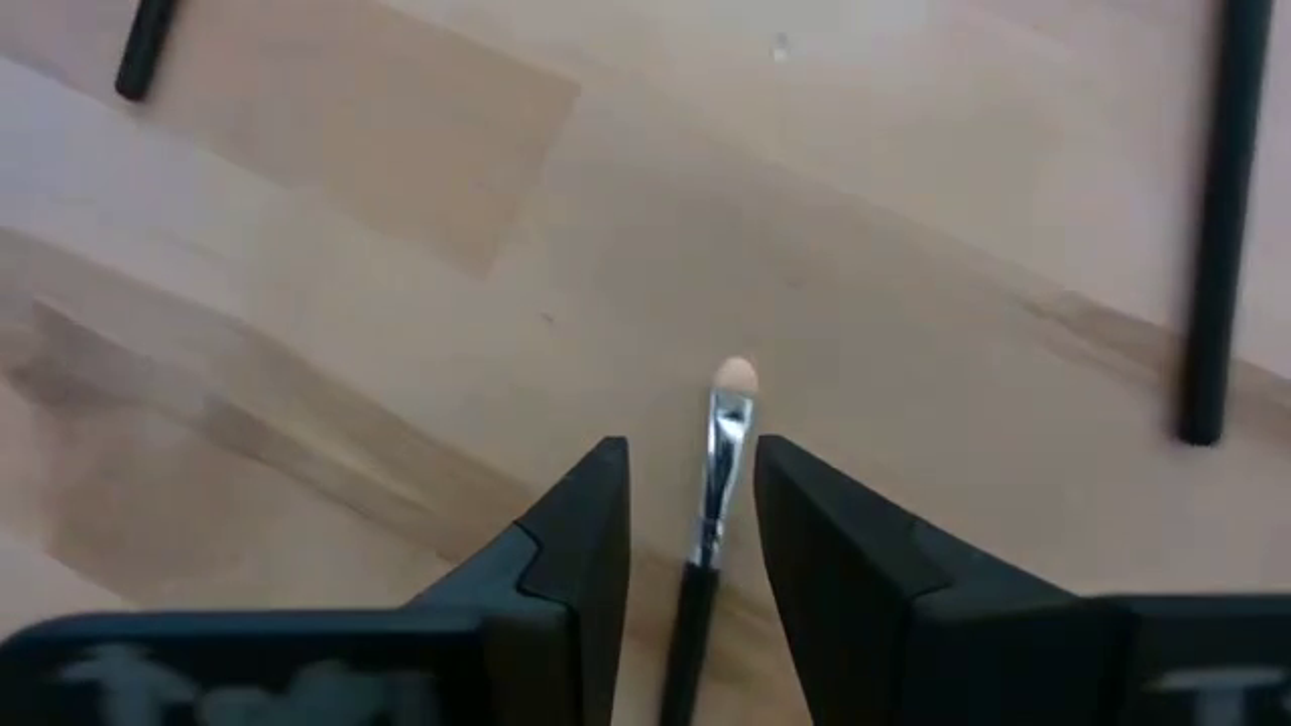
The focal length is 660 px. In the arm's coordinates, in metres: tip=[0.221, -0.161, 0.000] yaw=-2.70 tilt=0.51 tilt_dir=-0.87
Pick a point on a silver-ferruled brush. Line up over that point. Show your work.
Silver-ferruled brush: at (711, 485)
Spot straight below the gripper: (708, 465)
Error right in the picture ≈ 0.001 m
Error up in the picture ≈ -0.004 m
Picture right, in the arm's axes = (cos(yaw), sin(yaw)) = (cos(-2.70), sin(-2.70)) = (-0.904, -0.427)
Picture up, in the arm's axes = (-sin(yaw), cos(yaw)) = (0.427, -0.904)
Move = error right · picture right + error up · picture up = 0.001 · (-0.904, -0.427) + (-0.004) · (0.427, -0.904) = (-0.003, 0.003) m
Goal = tip + move = (0.221, -0.161) + (-0.003, 0.003) = (0.218, -0.158) m
Length of the move = √((-0.003)² + 0.003²) = 0.004 m
Lined up before moving (within 0.02 m)? 0.004 < 0.02, so yes
